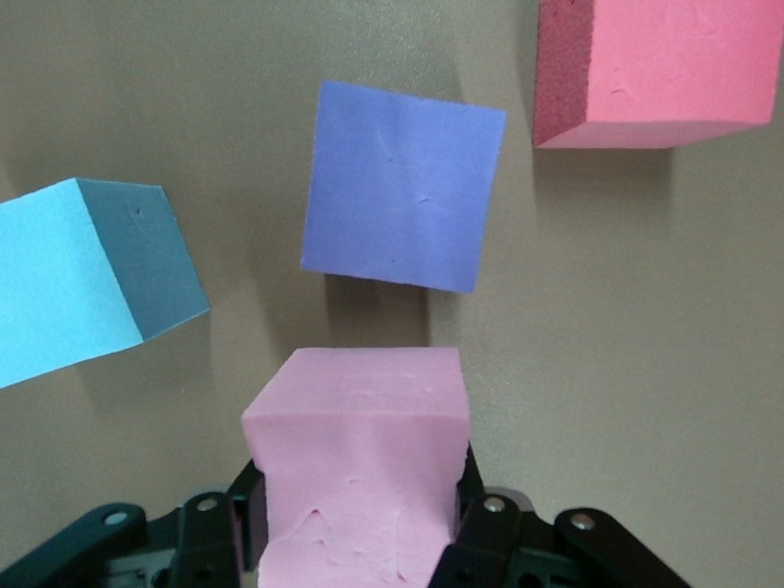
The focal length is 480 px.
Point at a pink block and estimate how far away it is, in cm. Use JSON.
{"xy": [358, 431], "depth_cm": 12.3}
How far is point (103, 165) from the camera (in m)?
0.21
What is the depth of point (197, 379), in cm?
22.8
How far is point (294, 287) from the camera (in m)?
0.22
